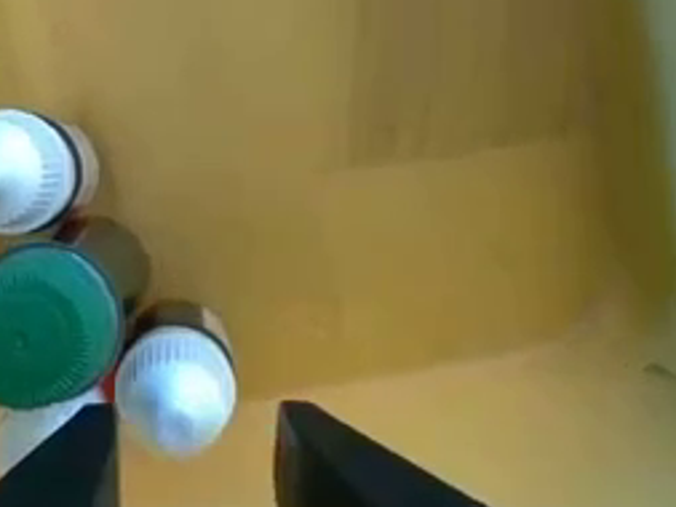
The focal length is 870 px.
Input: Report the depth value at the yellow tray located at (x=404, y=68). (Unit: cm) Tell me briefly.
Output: The yellow tray located at (x=404, y=68) is at a depth of 15.9 centimetres.
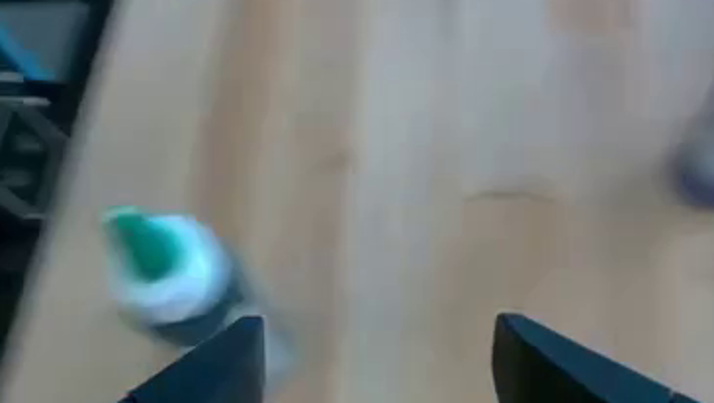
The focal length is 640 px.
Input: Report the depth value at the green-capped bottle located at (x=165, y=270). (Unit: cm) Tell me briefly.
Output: The green-capped bottle located at (x=165, y=270) is at a depth of 16.7 centimetres.
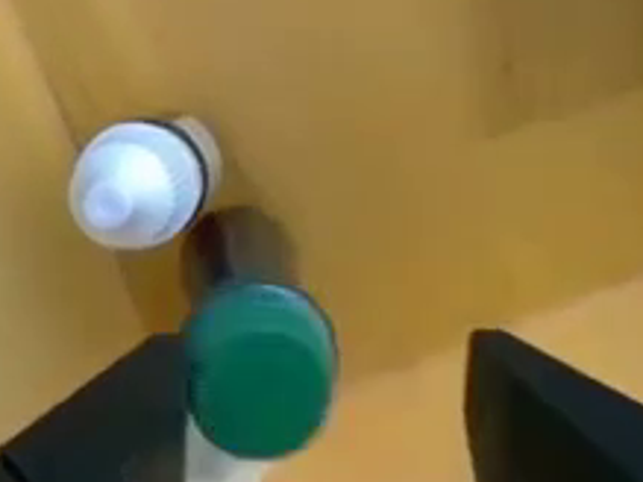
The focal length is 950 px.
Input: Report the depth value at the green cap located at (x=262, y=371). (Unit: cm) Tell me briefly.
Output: The green cap located at (x=262, y=371) is at a depth of 10.7 centimetres.
